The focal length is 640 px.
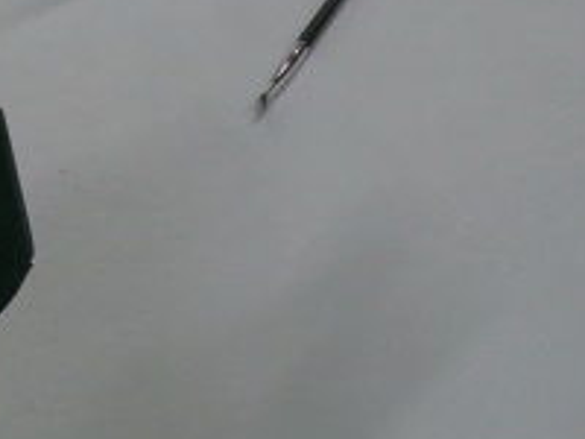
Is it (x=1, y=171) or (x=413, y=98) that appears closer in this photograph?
(x=1, y=171)

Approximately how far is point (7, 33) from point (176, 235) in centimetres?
10.9

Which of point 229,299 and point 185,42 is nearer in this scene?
point 229,299

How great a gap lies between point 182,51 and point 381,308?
12.0 cm

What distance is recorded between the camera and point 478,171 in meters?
0.21

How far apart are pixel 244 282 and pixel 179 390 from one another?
35 millimetres

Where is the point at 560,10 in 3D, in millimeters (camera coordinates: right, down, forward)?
(112, -88, 260)

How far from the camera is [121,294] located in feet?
0.59

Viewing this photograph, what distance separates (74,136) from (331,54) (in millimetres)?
98

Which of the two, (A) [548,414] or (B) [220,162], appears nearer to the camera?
(A) [548,414]

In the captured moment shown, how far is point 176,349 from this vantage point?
6.84 inches

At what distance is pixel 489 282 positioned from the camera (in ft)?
0.62

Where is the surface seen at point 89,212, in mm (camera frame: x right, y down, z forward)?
(-62, -2, 195)

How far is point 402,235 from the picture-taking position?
19.8 centimetres

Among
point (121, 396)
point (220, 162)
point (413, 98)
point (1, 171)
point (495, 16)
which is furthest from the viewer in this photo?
point (495, 16)

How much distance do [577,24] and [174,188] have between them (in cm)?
17.8

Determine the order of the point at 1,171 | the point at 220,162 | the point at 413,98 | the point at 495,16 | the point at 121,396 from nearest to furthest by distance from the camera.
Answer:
the point at 1,171 → the point at 121,396 → the point at 220,162 → the point at 413,98 → the point at 495,16

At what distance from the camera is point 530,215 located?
204 millimetres

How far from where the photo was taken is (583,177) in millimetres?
214

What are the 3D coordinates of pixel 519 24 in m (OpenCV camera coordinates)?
(0.092, -0.079, 0.253)

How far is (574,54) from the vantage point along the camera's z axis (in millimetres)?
246

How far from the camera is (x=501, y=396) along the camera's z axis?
173mm
